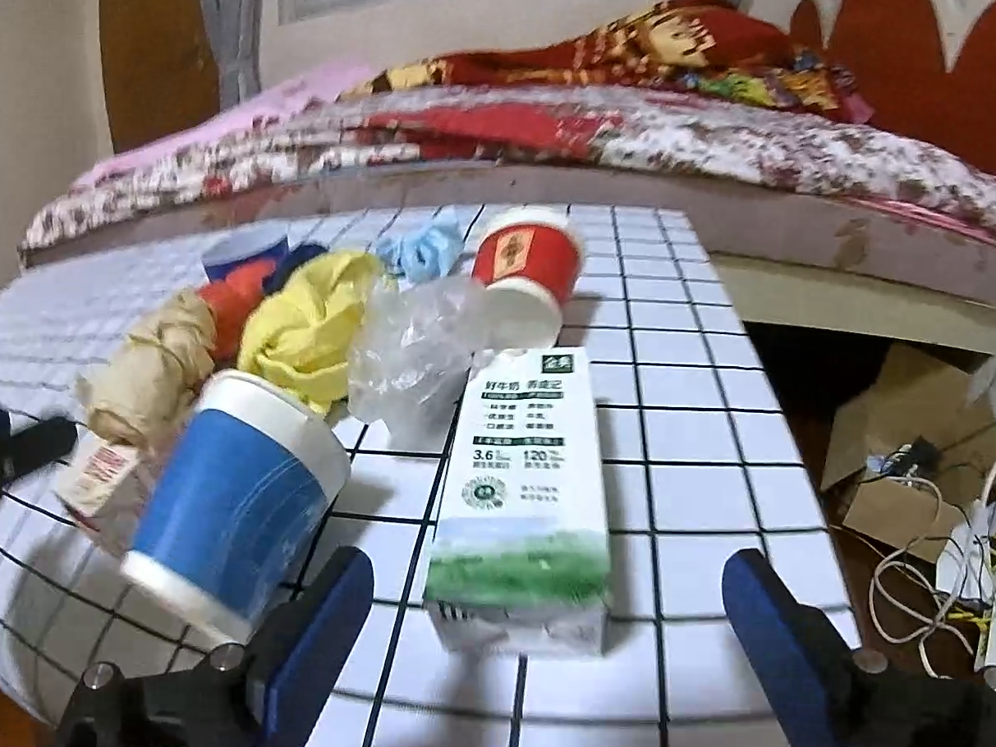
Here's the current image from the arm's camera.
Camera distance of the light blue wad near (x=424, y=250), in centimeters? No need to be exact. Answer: 36 cm
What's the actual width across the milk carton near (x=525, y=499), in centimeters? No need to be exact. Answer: 5 cm
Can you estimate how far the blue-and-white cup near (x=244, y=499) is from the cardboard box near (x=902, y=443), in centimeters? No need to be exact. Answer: 102 cm
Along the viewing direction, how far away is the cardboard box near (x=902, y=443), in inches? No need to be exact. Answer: 31 in
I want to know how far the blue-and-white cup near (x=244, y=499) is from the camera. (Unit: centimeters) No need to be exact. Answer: 14 cm
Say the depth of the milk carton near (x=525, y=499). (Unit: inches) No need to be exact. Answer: 6 in
